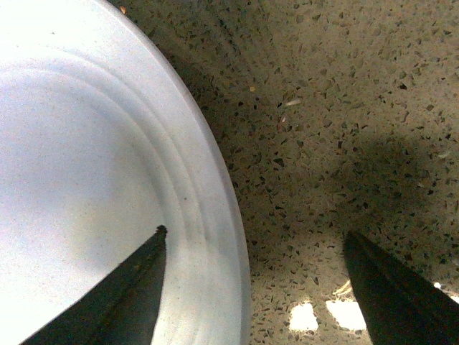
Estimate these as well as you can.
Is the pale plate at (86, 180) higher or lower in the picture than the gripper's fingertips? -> higher
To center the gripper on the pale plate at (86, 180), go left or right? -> left
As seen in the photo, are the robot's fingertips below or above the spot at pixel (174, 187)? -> below
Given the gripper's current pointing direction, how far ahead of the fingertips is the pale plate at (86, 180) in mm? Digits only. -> 24
